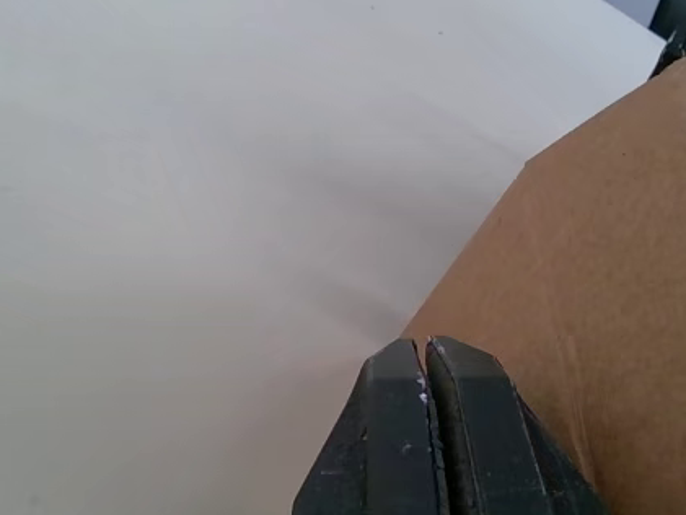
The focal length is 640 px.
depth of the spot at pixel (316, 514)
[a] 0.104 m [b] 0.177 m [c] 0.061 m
[c]

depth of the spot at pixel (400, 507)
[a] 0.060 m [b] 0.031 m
[a]

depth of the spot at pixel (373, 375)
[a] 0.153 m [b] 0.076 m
[b]

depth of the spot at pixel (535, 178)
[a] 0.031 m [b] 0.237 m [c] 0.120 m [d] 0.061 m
[c]

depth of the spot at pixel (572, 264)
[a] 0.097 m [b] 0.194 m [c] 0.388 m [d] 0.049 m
[a]

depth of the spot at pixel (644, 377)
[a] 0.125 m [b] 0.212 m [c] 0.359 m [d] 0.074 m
[d]

